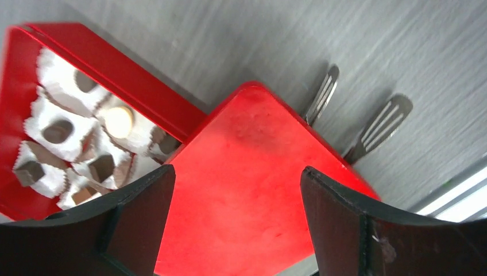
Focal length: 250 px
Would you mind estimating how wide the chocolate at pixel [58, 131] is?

The chocolate at pixel [58, 131]: about 2.3 cm.

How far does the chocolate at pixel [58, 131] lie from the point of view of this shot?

About 29.1 cm from the camera.

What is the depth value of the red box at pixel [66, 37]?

I'd say 21.9 cm.

